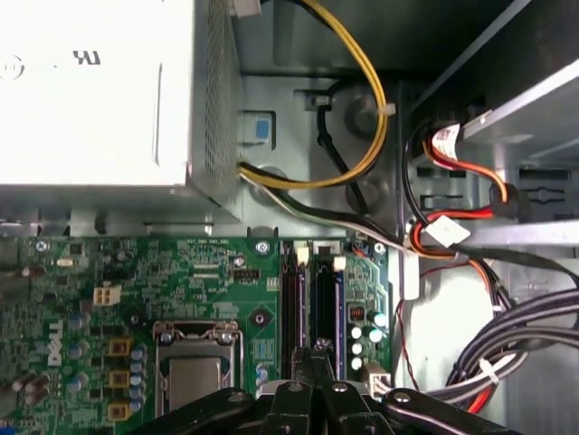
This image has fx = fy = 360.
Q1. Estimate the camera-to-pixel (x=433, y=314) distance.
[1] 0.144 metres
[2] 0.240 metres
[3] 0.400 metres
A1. 2

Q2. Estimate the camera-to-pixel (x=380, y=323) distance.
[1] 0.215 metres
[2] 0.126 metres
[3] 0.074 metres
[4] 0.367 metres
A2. 1

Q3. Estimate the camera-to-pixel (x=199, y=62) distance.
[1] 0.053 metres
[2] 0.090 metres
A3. 2

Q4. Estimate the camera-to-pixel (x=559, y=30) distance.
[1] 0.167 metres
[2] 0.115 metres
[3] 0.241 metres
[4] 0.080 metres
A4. 2

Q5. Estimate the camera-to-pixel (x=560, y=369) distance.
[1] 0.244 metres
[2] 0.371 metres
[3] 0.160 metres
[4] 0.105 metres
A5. 1

